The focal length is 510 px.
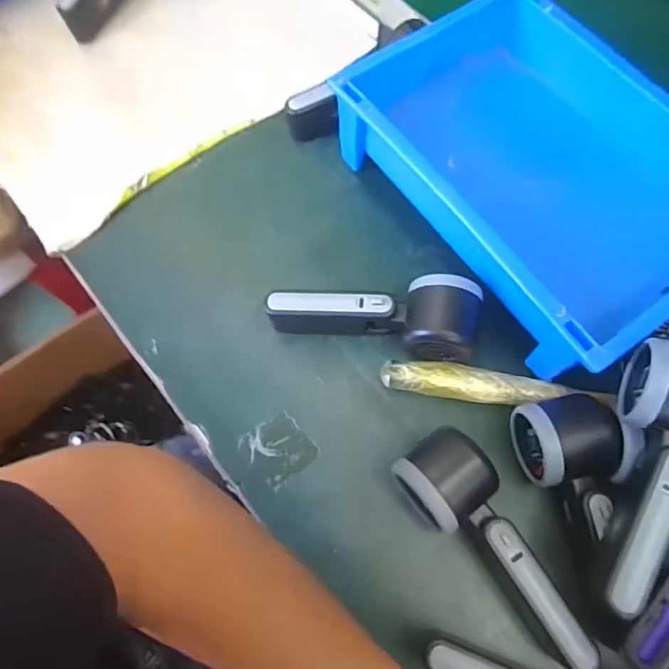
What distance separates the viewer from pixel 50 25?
0.55 m

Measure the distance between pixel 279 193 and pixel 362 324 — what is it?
16.4 centimetres

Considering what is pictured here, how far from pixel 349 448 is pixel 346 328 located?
0.10m

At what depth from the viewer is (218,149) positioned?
0.51 m

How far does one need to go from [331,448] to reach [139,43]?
1.639 feet

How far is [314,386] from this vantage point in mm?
423

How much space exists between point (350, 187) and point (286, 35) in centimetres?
24.2

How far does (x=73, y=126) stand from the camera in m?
0.54

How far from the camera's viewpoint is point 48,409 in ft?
3.22

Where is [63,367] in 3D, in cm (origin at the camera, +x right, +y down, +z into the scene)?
(-51.8, 6.3, 98.4)

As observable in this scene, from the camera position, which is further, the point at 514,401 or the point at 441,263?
the point at 441,263

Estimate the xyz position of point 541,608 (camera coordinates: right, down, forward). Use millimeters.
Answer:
(131, 172, 324)

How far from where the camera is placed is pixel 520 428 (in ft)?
1.27

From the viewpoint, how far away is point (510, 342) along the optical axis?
0.42 meters

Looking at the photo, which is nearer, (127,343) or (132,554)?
(132,554)

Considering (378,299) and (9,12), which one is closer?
(378,299)

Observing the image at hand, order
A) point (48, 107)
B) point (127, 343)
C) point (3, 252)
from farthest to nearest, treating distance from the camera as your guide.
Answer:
1. point (3, 252)
2. point (48, 107)
3. point (127, 343)

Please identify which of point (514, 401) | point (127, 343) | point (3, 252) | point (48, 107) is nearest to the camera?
point (514, 401)

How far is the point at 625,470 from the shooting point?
1.129 feet

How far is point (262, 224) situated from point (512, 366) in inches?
9.96

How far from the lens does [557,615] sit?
12.67 inches

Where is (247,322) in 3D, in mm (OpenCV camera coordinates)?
(-75, -11, 442)

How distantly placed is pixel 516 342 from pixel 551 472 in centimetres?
11.0
